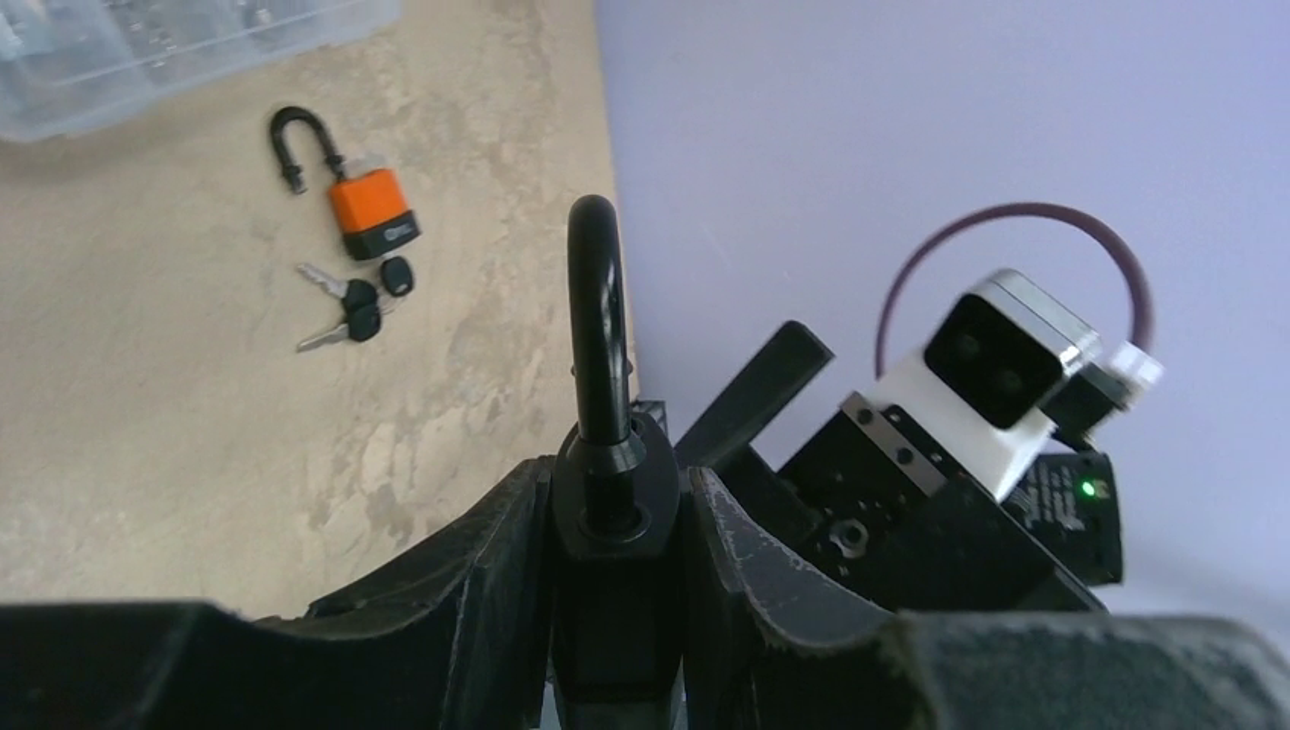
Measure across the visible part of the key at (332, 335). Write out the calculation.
Physical size ≈ 5.1 cm
Opposite edges: (299, 350), (381, 315)
Size in the image = sqrt((381 - 299)^2 + (350 - 315)^2) = 89 px
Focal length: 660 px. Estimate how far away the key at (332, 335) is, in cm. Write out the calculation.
Depth = focal length * physical size / size in the image = 660 * 5.1 / 89 = 37.8 cm
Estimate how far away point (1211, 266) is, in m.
0.574
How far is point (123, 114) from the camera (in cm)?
23.0
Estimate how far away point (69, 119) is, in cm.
21.2
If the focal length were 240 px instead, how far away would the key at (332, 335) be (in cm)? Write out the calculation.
Depth = focal length * physical size / size in the image = 240 * 5.1 / 89 = 13.8 cm
